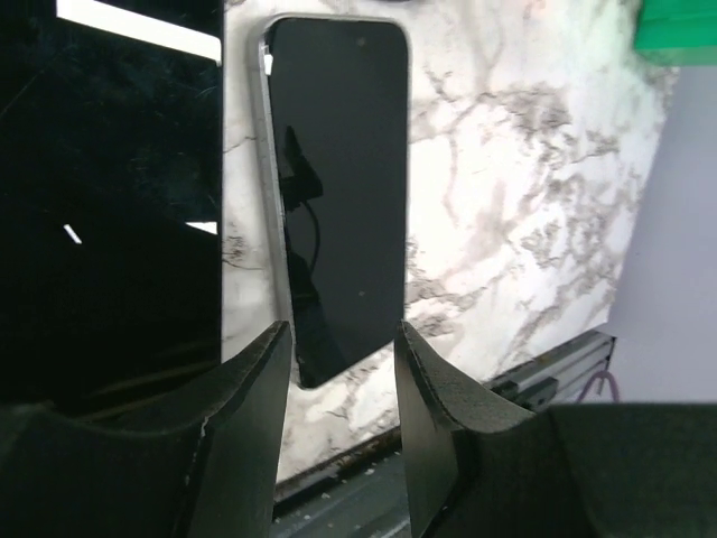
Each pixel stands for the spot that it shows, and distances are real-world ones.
the spot at pixel (x=407, y=425) to the spot at pixel (x=593, y=300) straight line: 0.477 m
greater camera distance (the spot at pixel (x=486, y=415), the spot at pixel (x=35, y=139)): the spot at pixel (x=35, y=139)
the spot at pixel (x=593, y=300) camera distance: 0.519 m
the spot at pixel (x=662, y=109) camera depth: 0.514 m
depth at the spot at pixel (x=496, y=149): 0.266 m
the spot at pixel (x=608, y=218) depth: 0.476 m
